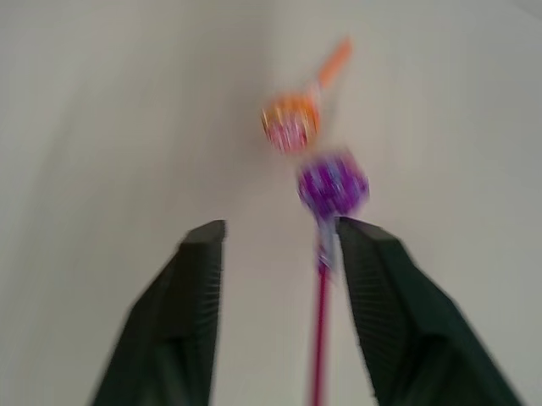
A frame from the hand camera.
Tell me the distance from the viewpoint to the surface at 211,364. Approx. 7.2 cm
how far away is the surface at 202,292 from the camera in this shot Approx. 6.7 cm
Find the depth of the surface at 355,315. Approx. 8.3 cm
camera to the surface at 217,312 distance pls Approx. 7.6 cm
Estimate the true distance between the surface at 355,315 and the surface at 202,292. Approx. 4.0 cm
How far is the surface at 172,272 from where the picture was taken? Approx. 7.0 cm
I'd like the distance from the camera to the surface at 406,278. Approx. 6.6 cm
